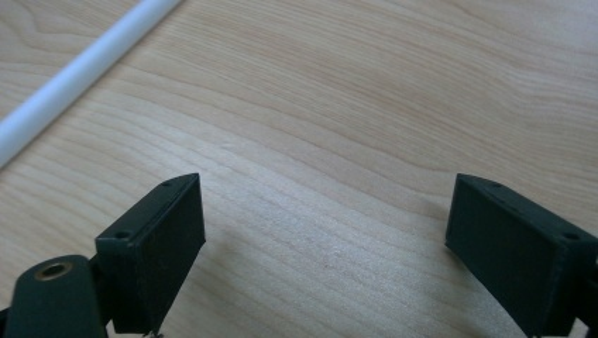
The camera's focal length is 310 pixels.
| the spot at <141, 95> observed depth | 141 millimeters |
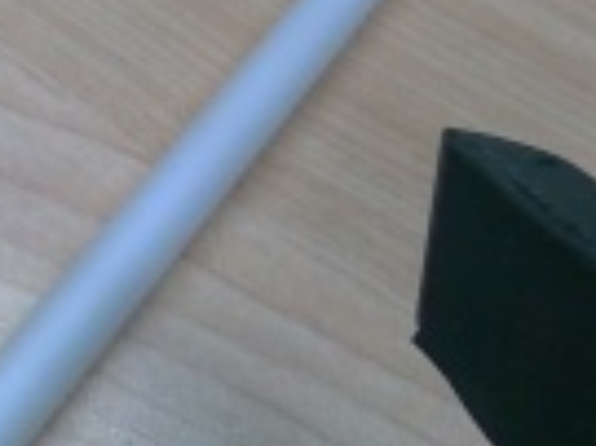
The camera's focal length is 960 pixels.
| the spot at <152, 333> observed depth | 152 millimeters |
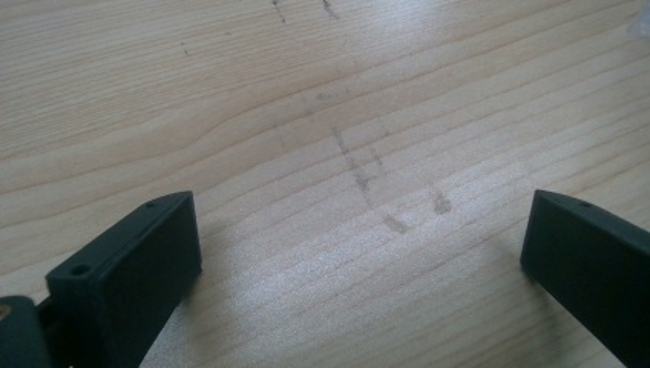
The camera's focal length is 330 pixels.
| the spot at <617, 218> observed depth | 71 millimeters |
